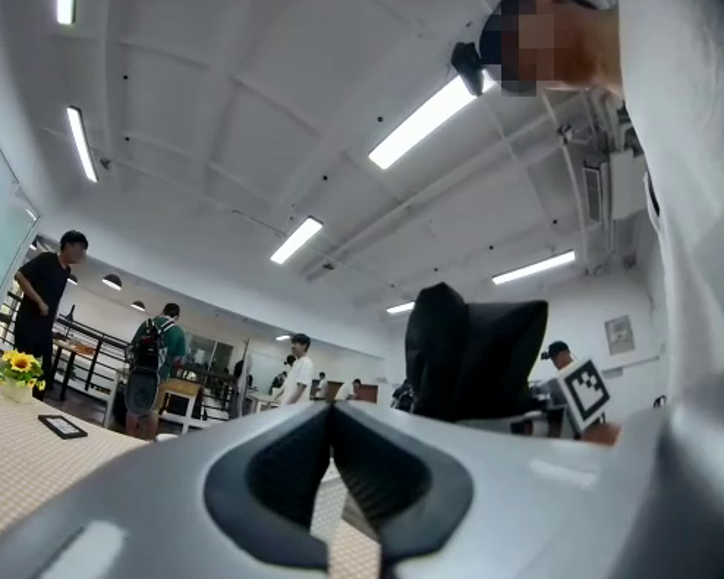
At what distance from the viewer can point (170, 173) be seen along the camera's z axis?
249.2 cm

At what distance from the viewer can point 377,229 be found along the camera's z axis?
344.3 cm

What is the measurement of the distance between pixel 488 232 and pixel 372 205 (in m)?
1.804

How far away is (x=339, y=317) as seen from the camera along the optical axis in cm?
511.2

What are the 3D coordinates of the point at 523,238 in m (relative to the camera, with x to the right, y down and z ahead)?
(2.570, -0.792, 3.154)

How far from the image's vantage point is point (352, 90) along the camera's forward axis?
1.790 m

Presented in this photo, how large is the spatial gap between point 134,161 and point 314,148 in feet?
10.160

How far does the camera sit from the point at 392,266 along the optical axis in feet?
13.803

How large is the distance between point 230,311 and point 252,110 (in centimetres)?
313.7

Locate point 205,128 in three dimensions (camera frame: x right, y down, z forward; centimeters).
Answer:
(-188.8, -208.8, 199.0)

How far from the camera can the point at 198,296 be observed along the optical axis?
123.05 inches

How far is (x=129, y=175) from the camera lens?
2285 mm

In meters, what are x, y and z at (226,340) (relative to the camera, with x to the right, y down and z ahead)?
(-3.507, 1.370, 5.010)

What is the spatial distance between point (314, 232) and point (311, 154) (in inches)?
39.96

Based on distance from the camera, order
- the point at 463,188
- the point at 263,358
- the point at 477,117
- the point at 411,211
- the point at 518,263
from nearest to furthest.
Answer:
the point at 477,117 < the point at 463,188 < the point at 411,211 < the point at 518,263 < the point at 263,358

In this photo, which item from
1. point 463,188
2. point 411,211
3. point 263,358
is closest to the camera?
point 463,188

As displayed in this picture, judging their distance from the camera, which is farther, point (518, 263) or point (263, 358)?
point (263, 358)

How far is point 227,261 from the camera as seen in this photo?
11.980 ft

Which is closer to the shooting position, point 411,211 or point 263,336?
point 411,211

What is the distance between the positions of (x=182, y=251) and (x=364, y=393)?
5455mm

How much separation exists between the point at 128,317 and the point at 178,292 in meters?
3.320

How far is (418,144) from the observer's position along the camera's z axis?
225.1 centimetres

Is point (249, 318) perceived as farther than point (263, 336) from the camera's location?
No
